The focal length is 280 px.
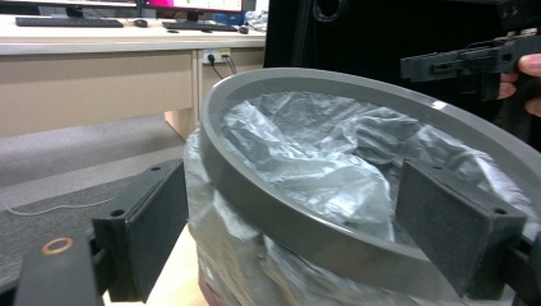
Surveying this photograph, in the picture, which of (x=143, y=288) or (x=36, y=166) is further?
(x=36, y=166)

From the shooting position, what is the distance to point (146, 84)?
145.6 centimetres

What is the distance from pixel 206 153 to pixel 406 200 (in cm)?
11.2

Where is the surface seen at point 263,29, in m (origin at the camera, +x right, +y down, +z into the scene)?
(-0.048, -0.834, 1.865)

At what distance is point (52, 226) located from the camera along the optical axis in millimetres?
1180

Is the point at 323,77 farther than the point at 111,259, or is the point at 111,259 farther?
the point at 323,77

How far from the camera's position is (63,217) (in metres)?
1.232

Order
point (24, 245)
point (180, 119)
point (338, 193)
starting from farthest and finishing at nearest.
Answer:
point (180, 119) → point (24, 245) → point (338, 193)

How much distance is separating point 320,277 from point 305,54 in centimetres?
145.1

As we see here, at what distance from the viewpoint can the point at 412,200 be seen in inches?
3.54

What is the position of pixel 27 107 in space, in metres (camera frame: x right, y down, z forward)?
(-1.048, -0.197, 1.184)

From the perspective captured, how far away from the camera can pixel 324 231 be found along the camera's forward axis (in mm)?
124

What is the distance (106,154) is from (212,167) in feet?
5.981

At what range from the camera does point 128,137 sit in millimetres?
1904

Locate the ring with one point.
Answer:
[268,211]

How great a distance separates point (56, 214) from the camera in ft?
4.057

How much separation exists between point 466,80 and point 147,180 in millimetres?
311

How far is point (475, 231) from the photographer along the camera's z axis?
65 millimetres
